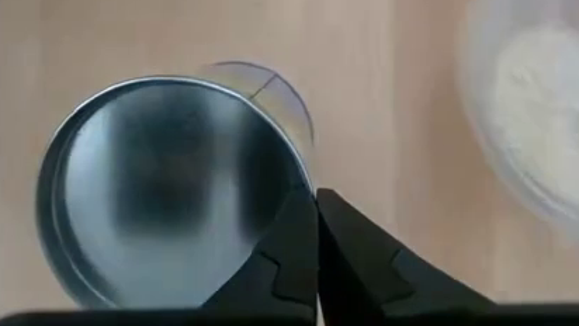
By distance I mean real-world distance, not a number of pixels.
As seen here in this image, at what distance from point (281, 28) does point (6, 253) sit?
18.0cm

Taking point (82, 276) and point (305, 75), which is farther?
point (305, 75)

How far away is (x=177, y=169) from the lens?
0.384ft

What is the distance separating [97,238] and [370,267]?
0.255 feet

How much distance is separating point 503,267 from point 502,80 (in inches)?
3.74

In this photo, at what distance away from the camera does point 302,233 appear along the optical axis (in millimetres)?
82

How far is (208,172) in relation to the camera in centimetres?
11.7

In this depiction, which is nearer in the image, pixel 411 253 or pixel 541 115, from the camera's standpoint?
pixel 411 253

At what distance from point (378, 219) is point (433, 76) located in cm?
8.1

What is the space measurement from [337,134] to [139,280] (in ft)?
0.469

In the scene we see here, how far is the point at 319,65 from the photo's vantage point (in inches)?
9.47

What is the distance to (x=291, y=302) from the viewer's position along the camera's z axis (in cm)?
6.0

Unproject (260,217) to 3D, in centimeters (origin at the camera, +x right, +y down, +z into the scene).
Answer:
(-0.7, 1.4, 11.7)

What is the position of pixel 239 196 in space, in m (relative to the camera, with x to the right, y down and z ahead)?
(-0.013, 0.008, 0.117)

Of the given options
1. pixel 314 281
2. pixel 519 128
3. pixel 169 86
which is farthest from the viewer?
pixel 519 128

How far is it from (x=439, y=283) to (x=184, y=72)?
196 millimetres

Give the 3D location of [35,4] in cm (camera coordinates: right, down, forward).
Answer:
(-13.4, -8.3, 23.2)

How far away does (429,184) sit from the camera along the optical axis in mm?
240

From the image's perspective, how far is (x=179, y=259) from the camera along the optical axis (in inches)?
4.68

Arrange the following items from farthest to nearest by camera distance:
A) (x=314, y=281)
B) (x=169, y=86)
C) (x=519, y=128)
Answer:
(x=519, y=128), (x=169, y=86), (x=314, y=281)

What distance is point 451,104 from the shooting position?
243mm

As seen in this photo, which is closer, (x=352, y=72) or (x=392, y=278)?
(x=392, y=278)

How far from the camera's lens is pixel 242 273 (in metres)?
0.067
